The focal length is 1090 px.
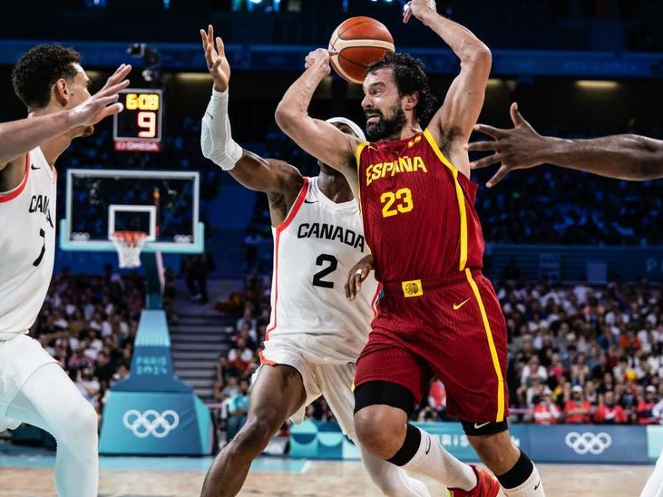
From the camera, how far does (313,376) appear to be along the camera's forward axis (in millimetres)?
5811

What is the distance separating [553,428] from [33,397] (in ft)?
46.9

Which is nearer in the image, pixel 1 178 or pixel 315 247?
pixel 1 178

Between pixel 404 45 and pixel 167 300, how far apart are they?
9.33m

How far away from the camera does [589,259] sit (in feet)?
88.5

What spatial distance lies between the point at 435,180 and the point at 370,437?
1.21 metres

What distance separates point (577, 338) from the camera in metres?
22.0

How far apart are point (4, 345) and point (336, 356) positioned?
175cm

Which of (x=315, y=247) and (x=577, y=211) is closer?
(x=315, y=247)

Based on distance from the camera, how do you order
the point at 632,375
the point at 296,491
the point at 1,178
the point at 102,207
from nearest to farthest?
the point at 1,178 → the point at 296,491 → the point at 102,207 → the point at 632,375

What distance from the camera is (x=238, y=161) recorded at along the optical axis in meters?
5.82

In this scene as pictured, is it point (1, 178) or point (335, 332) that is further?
point (335, 332)

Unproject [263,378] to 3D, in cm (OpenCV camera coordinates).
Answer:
(-35, 68, 566)

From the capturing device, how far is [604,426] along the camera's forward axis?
17902 millimetres

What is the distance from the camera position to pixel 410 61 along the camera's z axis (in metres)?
5.41

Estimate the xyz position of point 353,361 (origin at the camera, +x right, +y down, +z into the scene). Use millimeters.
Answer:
(118, 612, 5883)

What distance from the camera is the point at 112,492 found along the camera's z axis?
10.9 m

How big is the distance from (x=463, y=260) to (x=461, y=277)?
83 mm

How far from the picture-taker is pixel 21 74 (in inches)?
198

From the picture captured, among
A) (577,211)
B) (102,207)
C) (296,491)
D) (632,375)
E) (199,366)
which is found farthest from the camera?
(577,211)

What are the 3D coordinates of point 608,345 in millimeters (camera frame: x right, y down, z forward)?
(5586, 1969, 21683)

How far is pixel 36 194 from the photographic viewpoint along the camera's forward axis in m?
4.95

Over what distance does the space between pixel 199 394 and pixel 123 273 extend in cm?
398
